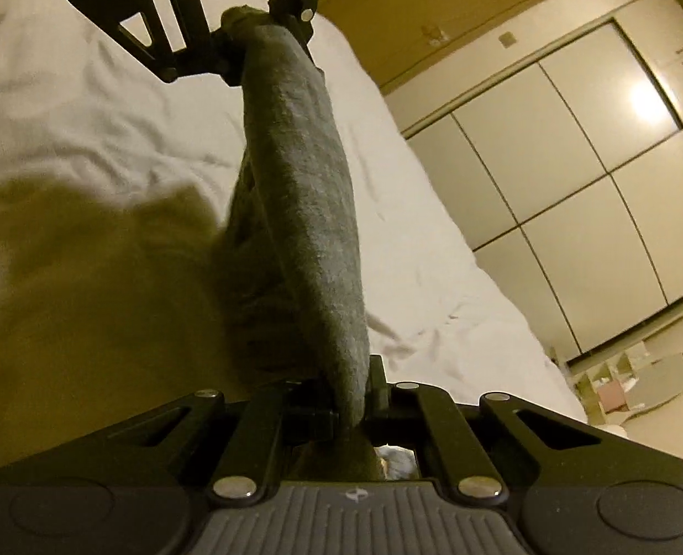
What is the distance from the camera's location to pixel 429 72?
1.87 metres

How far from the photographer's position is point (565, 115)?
1.71 meters

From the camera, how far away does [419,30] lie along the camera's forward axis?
5.977 feet

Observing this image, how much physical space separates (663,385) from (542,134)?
1.34 meters

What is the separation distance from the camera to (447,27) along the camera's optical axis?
176.9cm

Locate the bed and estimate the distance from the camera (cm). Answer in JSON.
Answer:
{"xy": [86, 120], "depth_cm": 23.4}

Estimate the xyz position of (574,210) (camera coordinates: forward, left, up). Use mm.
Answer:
(1775, -1169, 340)

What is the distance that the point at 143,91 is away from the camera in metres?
0.30

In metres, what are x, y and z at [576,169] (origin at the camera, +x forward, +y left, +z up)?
(1.739, -1.180, 0.547)

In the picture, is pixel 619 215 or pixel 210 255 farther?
pixel 619 215

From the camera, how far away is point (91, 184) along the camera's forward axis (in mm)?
222

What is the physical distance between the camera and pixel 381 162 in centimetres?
87.6

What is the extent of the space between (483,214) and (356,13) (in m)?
1.33

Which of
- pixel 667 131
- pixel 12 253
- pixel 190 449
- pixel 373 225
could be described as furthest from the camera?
pixel 667 131

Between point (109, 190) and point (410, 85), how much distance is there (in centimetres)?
200.1

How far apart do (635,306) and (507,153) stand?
1066mm

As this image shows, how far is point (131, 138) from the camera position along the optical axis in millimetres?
266

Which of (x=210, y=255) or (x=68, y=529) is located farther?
(x=210, y=255)
